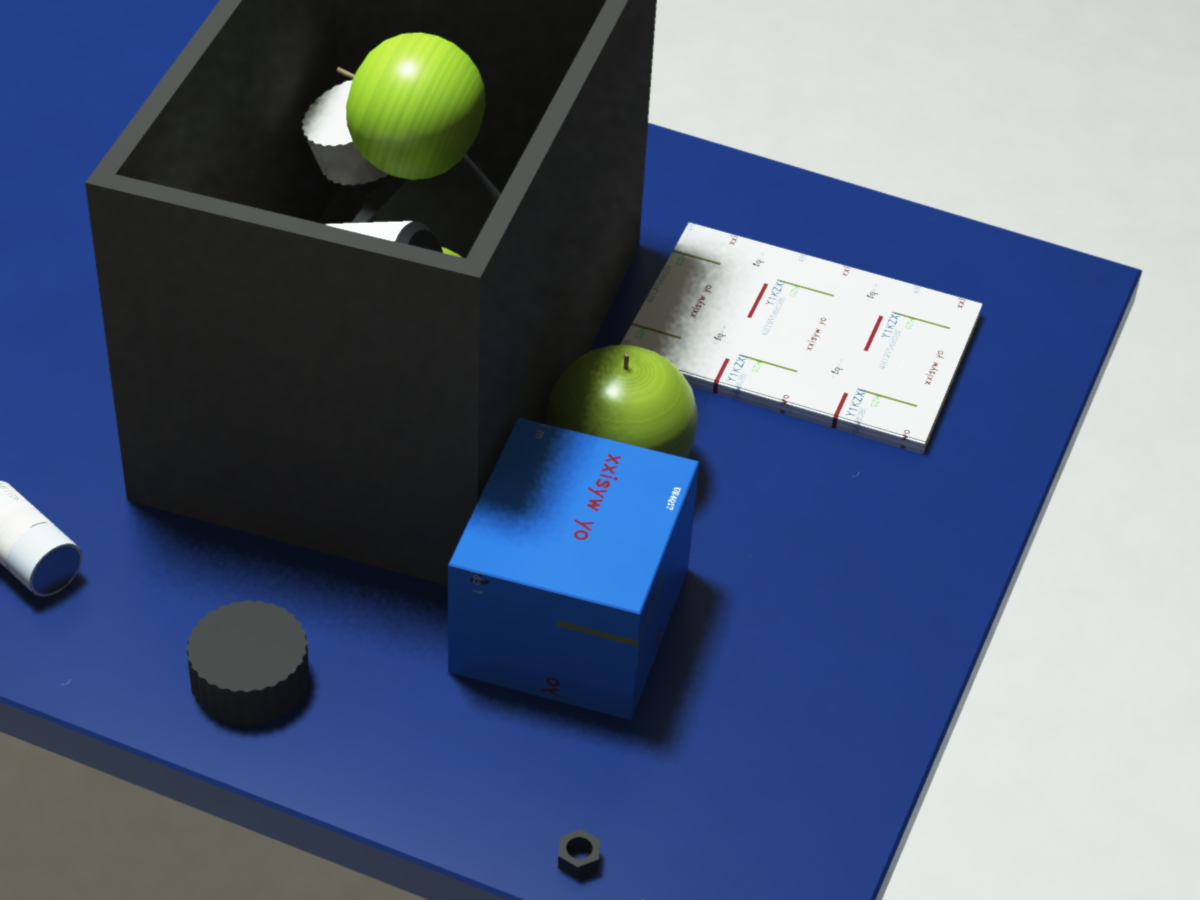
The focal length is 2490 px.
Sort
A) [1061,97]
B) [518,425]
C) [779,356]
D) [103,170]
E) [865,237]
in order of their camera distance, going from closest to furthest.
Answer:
[103,170], [518,425], [779,356], [865,237], [1061,97]

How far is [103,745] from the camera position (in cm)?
123.4

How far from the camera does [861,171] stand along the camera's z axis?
3.008 meters

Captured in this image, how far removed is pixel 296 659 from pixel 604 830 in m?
0.176

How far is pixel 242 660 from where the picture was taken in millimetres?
1235

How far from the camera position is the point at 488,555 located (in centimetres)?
121.7

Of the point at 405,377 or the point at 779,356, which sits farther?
the point at 779,356

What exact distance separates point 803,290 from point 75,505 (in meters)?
0.444

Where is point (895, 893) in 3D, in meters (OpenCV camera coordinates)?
(0.269, 0.404, 2.267)

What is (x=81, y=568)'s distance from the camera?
4.295ft

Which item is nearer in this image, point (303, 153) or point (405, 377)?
point (405, 377)

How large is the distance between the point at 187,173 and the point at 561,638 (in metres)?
0.312

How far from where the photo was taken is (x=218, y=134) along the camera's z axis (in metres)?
1.315

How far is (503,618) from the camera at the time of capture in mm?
1227

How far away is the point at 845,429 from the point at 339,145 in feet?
1.068

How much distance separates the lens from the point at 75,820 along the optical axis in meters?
2.284

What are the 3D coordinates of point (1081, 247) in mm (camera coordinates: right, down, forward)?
(567, -238, 2925)
